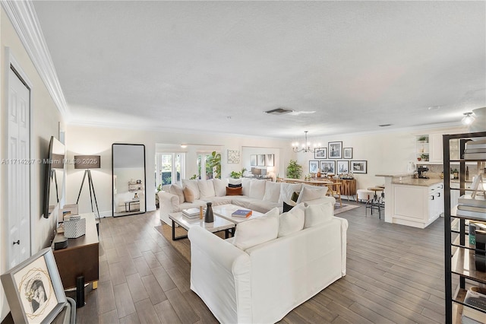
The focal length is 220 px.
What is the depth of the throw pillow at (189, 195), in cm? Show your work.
Edges: (187, 186), (190, 202)
Real span ≈ 38.5 cm
Span in pixels = √((190 − 187)² + (202 − 186)²) = 16 px
Depth = focal length × real span ÷ span in pixels = 220 × 38.5 ÷ 16 = 529.4 cm
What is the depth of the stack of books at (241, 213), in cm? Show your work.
Edges: (231, 213), (252, 214)
Real span ≈ 35.7 cm
Span in pixels = √((252 − 231)² + (214 − 213)²) = 21 px
Depth = focal length × real span ÷ span in pixels = 220 × 35.7 ÷ 21 = 374.0 cm
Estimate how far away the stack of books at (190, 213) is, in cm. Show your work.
Edges: (182, 214), (200, 212)
Real span ≈ 31.1 cm
Span in pixels = √((200 − 182)² + (214 − 212)²) = 18 px
Depth = focal length × real span ÷ span in pixels = 220 × 31.1 ÷ 18 = 380.1 cm
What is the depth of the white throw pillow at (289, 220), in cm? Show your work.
Edges: (302, 203), (278, 237)
Real span ≈ 43.5 cm
Span in pixels = √((302 − 278)² + (237 − 203)²) = 42 px
Depth = focal length × real span ÷ span in pixels = 220 × 43.5 ÷ 42 = 227.9 cm
